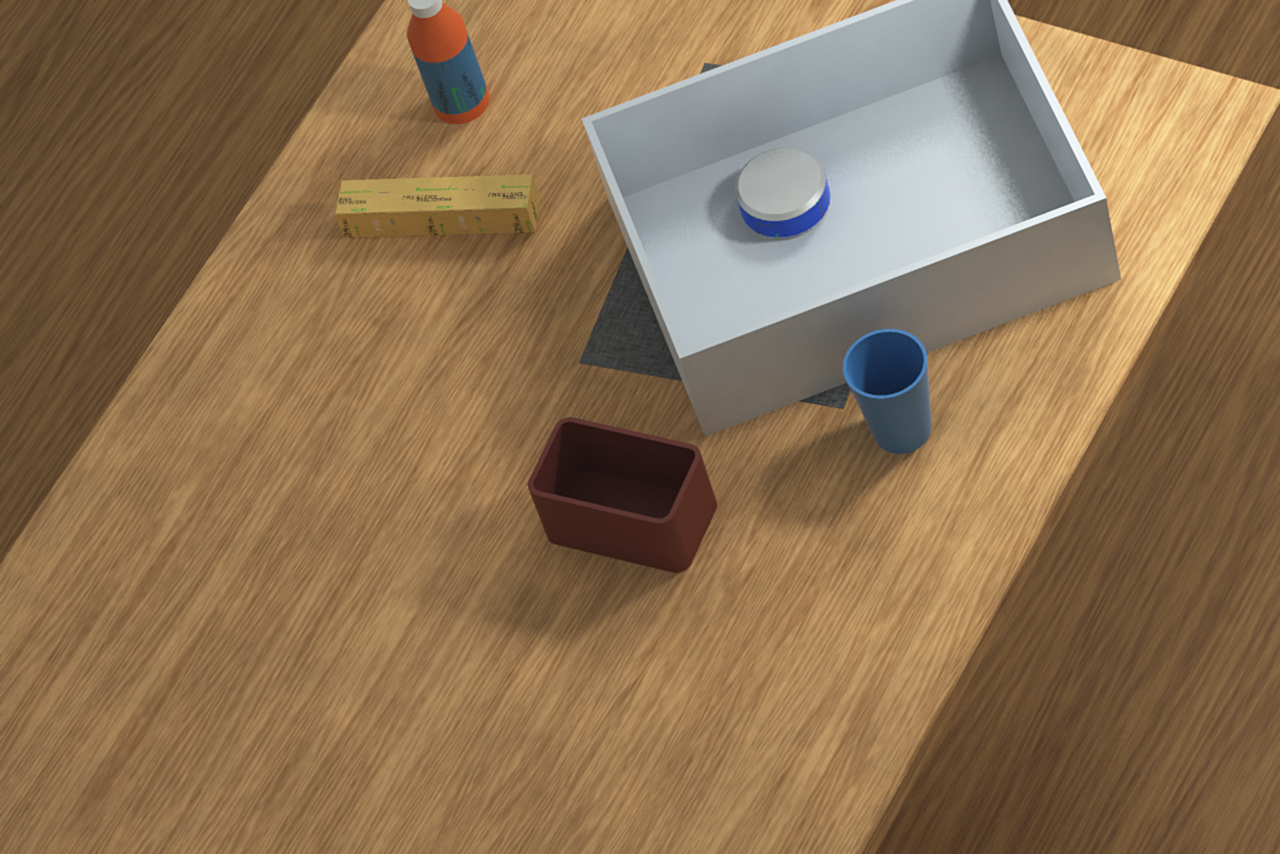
The cup seen at (891, 388) has a depth from the camera of 4.0 metres.
The range from the camera to the bin seen at (623, 494) is 4.0 metres.
The can seen at (782, 192) sits 4.1 metres from the camera.
From the lens, the box seen at (438, 206) is about 4.2 metres away.
Out of the spot at pixel (1033, 11) and the spot at pixel (722, 138), the one further from the camera is the spot at pixel (1033, 11).
The scene depth at the spot at pixel (368, 226) is 4.2 metres.
distance from the bin seen at (623, 494) to the can seen at (782, 192) is roughly 0.3 metres
The cup seen at (891, 388) and the box seen at (438, 206) sit about 0.5 metres from each other.
